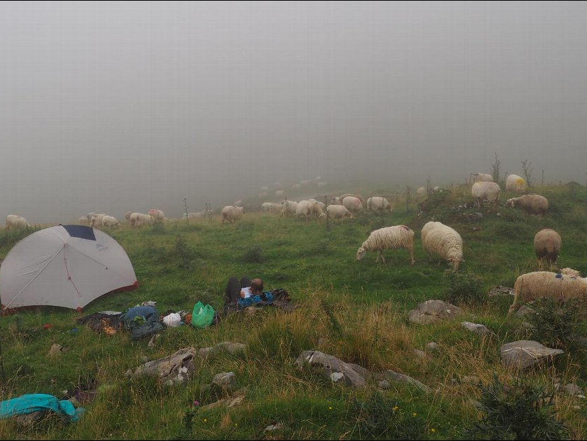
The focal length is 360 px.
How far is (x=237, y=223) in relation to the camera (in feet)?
77.8

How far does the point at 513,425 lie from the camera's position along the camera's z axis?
10.2ft

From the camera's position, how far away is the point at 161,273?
42.1ft

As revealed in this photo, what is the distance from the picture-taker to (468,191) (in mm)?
22682

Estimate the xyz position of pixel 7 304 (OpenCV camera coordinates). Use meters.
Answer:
(-7.86, 2.30, 9.72)

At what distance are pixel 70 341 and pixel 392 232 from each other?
1048 centimetres

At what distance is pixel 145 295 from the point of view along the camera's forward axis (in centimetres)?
1096

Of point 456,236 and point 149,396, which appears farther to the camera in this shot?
point 456,236

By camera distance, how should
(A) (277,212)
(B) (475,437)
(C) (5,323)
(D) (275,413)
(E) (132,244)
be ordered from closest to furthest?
(B) (475,437) < (D) (275,413) < (C) (5,323) < (E) (132,244) < (A) (277,212)

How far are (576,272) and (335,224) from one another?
1382cm

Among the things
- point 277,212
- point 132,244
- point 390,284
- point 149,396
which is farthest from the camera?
point 277,212

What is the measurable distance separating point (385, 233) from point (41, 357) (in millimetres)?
10839

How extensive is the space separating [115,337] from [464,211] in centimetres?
1603

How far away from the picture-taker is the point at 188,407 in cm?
408

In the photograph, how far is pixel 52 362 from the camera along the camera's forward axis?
6.57 metres

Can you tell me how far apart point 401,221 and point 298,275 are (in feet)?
32.7

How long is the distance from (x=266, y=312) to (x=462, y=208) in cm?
1410

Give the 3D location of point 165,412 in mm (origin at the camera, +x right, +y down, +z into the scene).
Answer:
(-1469, 2195, 4085)

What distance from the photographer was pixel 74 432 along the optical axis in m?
4.01

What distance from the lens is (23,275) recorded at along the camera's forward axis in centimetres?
1005

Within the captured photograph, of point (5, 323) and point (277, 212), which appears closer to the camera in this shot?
point (5, 323)

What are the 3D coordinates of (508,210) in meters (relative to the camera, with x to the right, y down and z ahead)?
(10.23, -0.47, 17.51)

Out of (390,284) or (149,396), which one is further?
(390,284)
